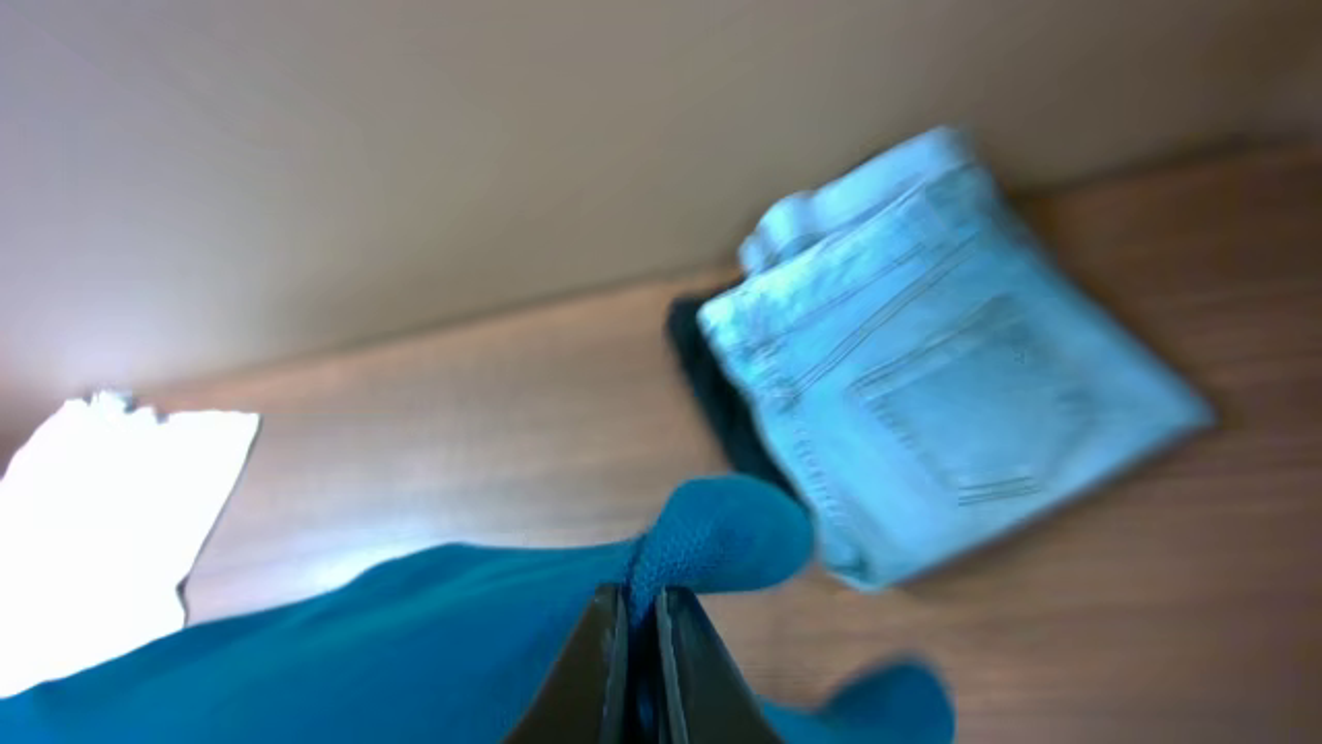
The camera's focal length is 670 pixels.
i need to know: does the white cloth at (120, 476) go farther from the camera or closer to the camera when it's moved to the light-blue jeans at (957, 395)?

closer

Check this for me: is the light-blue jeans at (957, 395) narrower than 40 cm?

yes

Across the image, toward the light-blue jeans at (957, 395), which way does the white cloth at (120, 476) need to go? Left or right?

right

